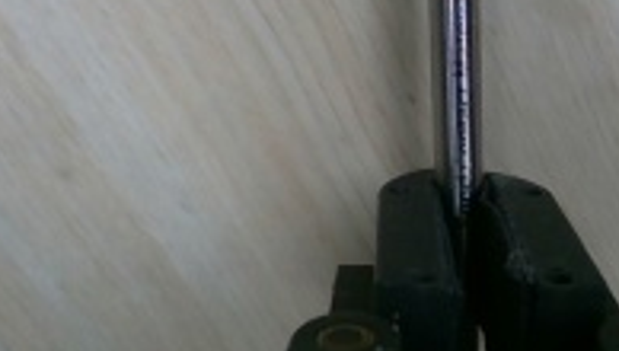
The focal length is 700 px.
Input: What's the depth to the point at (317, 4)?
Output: 10.7 centimetres
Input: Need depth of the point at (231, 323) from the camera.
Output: 11.6 centimetres
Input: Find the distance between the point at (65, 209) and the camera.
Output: 11.1 centimetres
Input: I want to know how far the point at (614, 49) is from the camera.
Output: 11.1 centimetres
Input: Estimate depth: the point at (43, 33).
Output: 10.6 centimetres
